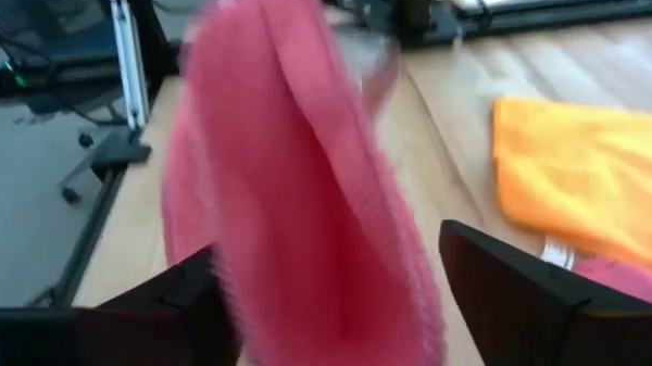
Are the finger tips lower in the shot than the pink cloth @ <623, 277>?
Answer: Nope.
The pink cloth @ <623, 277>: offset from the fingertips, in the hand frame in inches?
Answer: right: 6.4, down: 2.8, forward: 2.8
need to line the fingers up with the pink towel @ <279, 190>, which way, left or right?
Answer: left
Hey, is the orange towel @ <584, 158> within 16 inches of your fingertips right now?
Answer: Yep.
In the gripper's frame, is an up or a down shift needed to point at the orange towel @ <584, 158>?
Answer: down
